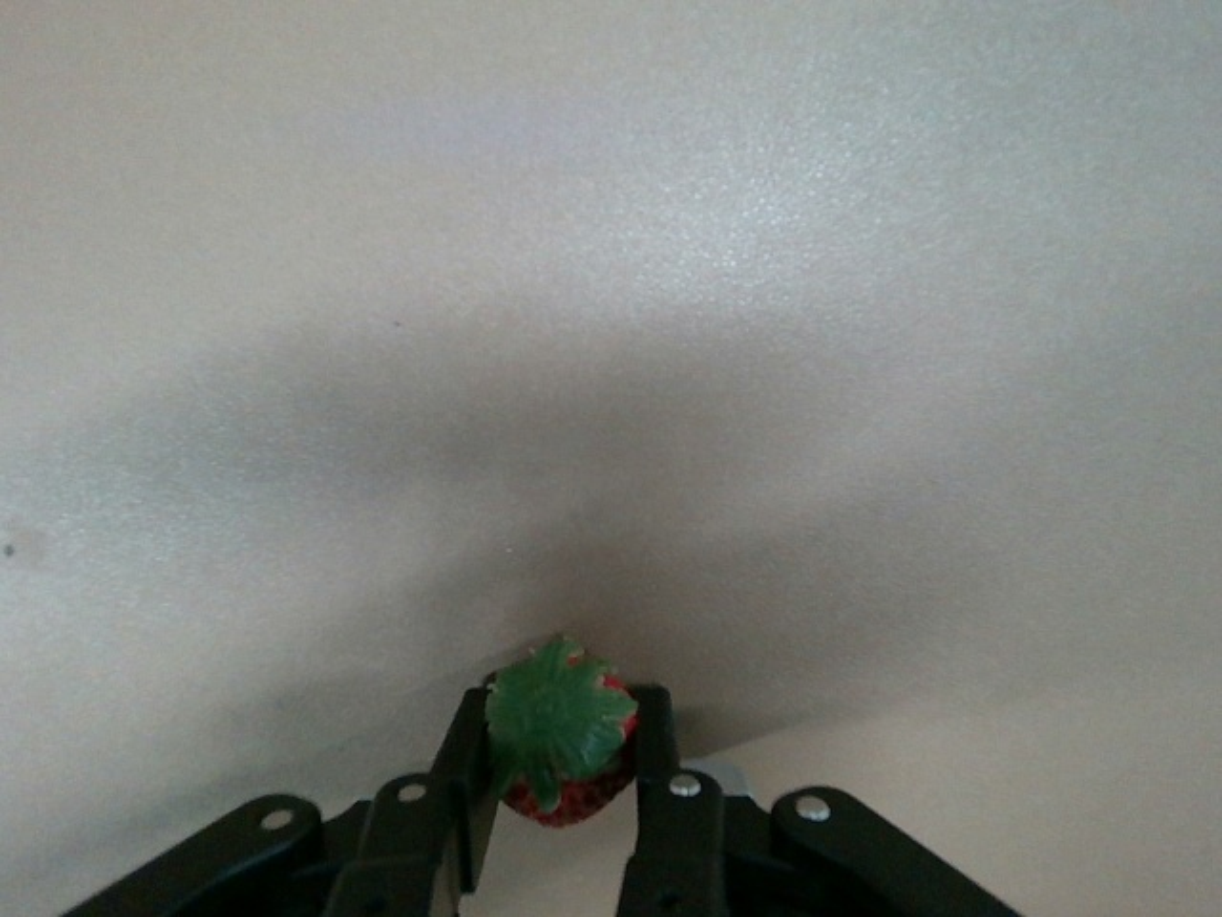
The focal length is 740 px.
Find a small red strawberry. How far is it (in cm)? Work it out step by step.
Pixel: (562, 715)
Endpoints: (554, 641), (572, 821)
Span in pixels = √((572 - 554)² + (821 - 641)²) = 181 px
Real span ≈ 3.3 cm
Distance from the camera = focal length × real span / span in pixels = 740 × 3.3 / 181 = 13.5 cm
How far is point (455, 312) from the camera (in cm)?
14.4
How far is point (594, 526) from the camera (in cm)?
15.1
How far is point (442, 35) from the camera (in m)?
0.135
